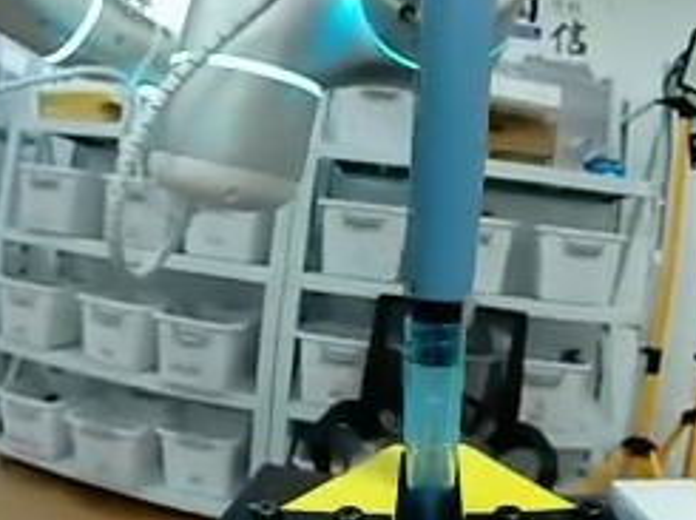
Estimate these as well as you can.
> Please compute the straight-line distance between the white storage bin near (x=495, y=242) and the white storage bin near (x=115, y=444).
144.9 cm
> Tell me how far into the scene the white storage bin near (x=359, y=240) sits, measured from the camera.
183.7 cm
